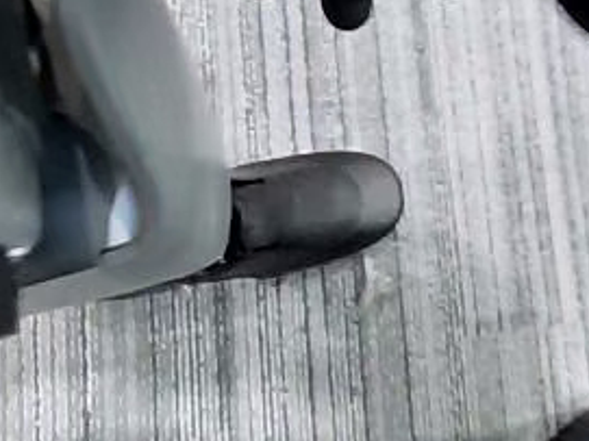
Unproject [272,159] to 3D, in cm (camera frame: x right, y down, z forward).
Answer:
(-1.3, -4.2, 44.5)

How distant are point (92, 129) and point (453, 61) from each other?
0.377 metres

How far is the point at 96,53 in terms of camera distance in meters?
0.105

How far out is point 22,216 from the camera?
0.115m

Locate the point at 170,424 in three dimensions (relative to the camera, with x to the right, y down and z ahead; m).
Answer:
(-0.072, 0.123, 0.445)

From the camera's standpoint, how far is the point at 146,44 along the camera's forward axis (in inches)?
4.49

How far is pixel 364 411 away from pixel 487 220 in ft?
0.496

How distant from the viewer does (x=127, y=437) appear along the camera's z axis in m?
0.445

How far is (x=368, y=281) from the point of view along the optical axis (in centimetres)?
44.6

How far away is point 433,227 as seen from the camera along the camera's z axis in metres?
0.447

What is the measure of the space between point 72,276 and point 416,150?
329 mm

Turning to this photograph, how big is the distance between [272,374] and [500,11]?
0.984 ft

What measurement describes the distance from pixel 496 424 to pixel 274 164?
22.9 cm

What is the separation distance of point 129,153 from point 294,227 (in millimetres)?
286

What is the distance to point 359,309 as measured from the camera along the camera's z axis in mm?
446

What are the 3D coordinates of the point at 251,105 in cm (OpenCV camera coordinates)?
(-2.8, -7.8, 44.6)

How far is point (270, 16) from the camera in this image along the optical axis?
44.9cm

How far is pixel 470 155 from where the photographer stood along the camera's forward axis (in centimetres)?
45.0
